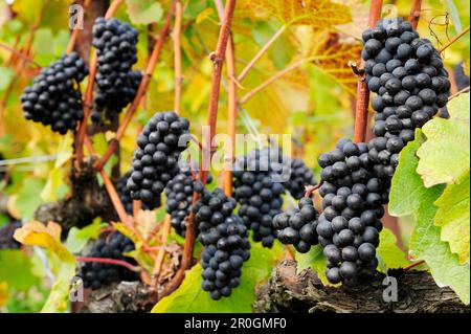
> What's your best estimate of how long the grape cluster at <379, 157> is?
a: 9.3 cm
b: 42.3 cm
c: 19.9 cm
c
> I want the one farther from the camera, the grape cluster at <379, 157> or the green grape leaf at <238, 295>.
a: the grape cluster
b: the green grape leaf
b
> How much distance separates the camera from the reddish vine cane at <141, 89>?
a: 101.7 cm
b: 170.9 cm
a
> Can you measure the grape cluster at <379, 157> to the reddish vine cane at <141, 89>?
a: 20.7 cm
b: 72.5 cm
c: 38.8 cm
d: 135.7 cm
c
